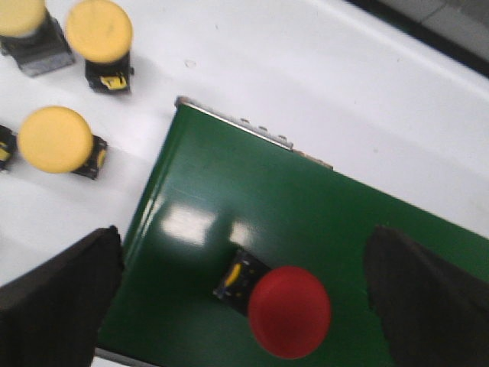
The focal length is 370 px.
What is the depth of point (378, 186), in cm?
33.5
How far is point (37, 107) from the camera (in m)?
0.279
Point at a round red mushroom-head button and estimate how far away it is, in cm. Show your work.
Position in the image: (289, 306)
Opposite edges: (248, 312), (331, 312)
Apparent size = 331 - 248 = 83 px
True size ~ 4.3 cm
Depth = focal length * true size / apparent size = 370 * 4.3 / 83 = 19.2 cm
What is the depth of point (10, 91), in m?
0.275
